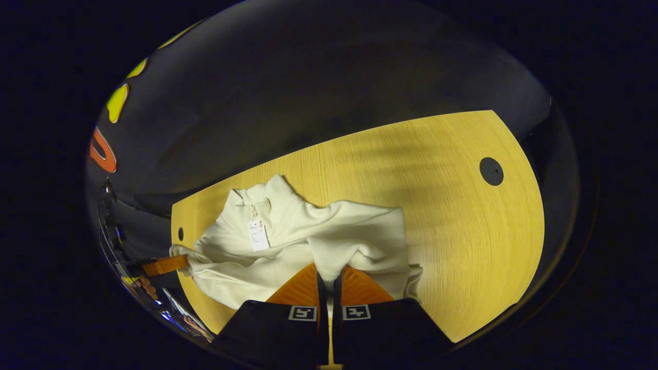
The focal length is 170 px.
Along the viewing direction, how far away is pixel (435, 270)? Use millimeters.
Its depth is about 177mm.
I need to know which of pixel (416, 188) and pixel (272, 136) is farther from the camera.
Pixel (272, 136), I'd say.
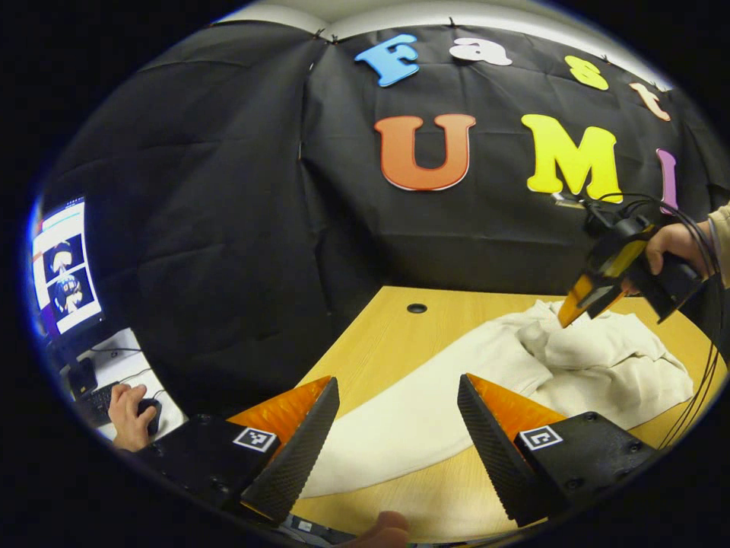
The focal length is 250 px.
Along the viewing direction, how far away is pixel (484, 404)? Use millimeters.
Its depth is about 90mm.
I need to know which of pixel (385, 355) and pixel (461, 159) is farther from the camera.
Pixel (461, 159), I'd say.
